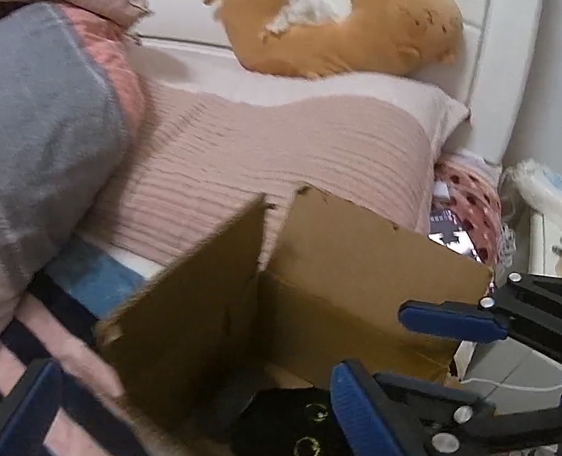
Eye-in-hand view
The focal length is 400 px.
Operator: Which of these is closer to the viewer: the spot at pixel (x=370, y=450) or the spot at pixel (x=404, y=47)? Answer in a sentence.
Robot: That's the spot at pixel (x=370, y=450).
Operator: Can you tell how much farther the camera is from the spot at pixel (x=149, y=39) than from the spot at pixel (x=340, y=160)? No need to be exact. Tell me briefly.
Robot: Estimated 43 centimetres.
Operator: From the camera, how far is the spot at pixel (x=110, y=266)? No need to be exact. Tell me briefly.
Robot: 42 centimetres.
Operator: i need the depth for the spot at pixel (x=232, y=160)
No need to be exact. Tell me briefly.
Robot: Depth: 47 centimetres.
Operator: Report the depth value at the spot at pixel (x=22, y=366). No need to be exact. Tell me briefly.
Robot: Looks like 30 centimetres.
